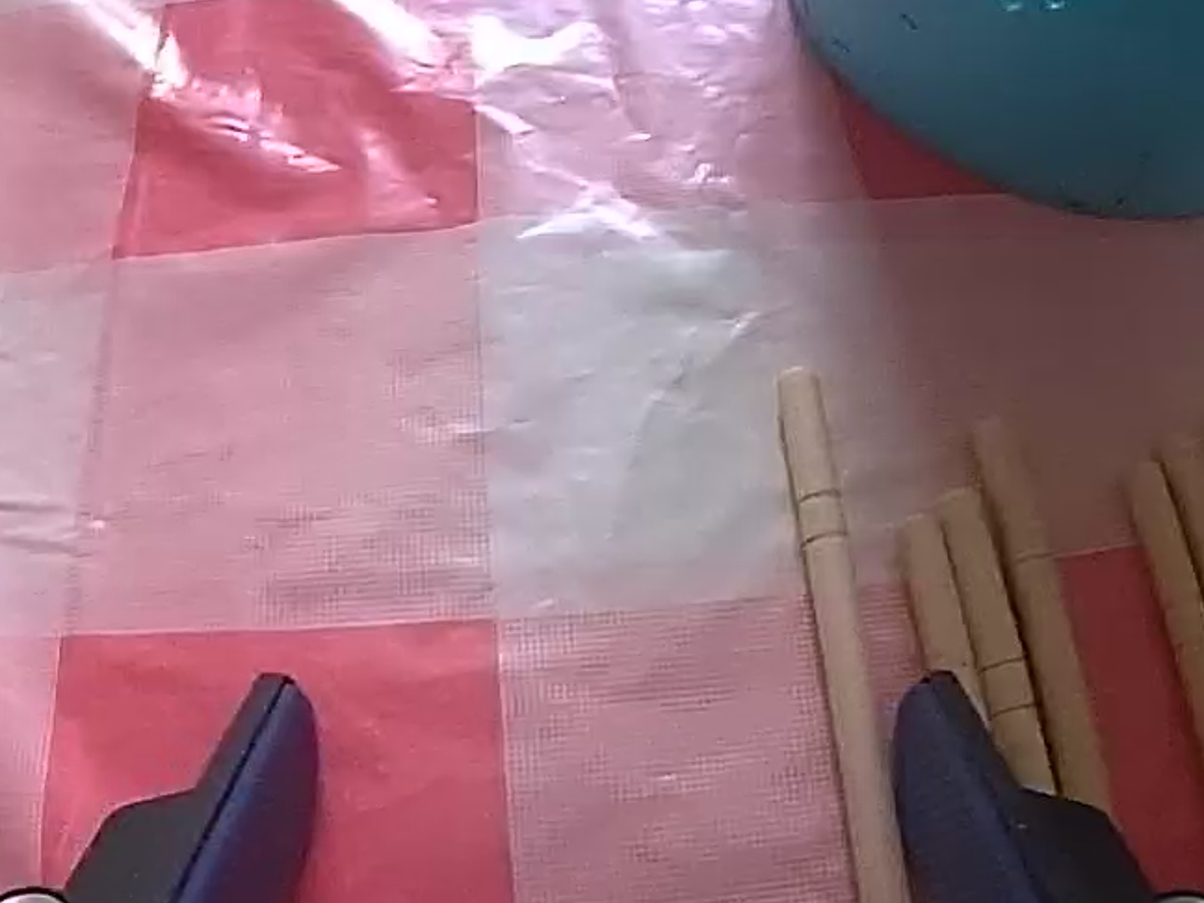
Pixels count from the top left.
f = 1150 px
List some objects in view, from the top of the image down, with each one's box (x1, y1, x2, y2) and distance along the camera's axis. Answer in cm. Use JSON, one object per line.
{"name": "wooden chopstick", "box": [974, 416, 1109, 808], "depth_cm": 12.0}
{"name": "wooden chopstick", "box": [936, 487, 1054, 792], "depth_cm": 12.3}

